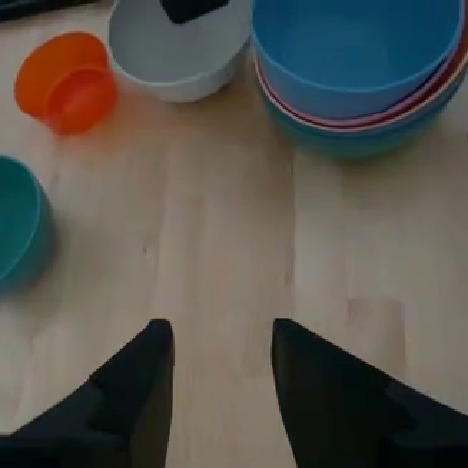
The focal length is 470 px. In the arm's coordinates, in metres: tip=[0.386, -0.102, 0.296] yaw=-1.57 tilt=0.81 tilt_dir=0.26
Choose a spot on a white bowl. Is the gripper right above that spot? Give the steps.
White bowl: pixel (176, 59)
Spot straight below the gripper: (295, 434)
Offset right in the picture ≈ -0.080 m
Offset up in the picture ≈ 0.349 m
Picture right, in the arm's axes = (cos(yaw), sin(yaw)) = (cos(-1.57), sin(-1.57)) = (0.001, -1.000)
Picture up, in the arm's axes = (-sin(yaw), cos(yaw)) = (1.000, 0.001)
Move = offset right * picture right + offset up * picture up = -0.080 * (0.001, -1.000) + 0.349 * (1.000, 0.001) = (0.349, 0.080) m
Target = tip + move = (0.386, -0.102) + (0.349, 0.080) = (0.735, -0.022) m
Distance to move = sqrt(0.349^2 + 0.080^2) = 0.358 m
Lined up (within 0.02 m)? 0.358 >= 0.02, so no
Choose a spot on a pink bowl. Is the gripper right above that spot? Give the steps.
Pink bowl: pixel (454, 66)
Spot straight below the gripper: (295, 434)
Offset right in the picture ≈ 0.138 m
Offset up in the picture ≈ 0.229 m
Picture right, in the arm's axes = (cos(yaw), sin(yaw)) = (cos(-1.57), sin(-1.57)) = (0.001, -1.000)
Picture up, in the arm's axes = (-sin(yaw), cos(yaw)) = (1.000, 0.001)
Move = offset right * picture right + offset up * picture up = 0.138 * (0.001, -1.000) + 0.229 * (1.000, 0.001) = (0.229, -0.138) m
Target = tip + move = (0.386, -0.102) + (0.229, -0.138) = (0.615, -0.240) m
Distance to move = sqrt(0.229^2 + (-0.138)^2) = 0.267 m
Lined up (within 0.02 m)? 0.267 >= 0.02, so no
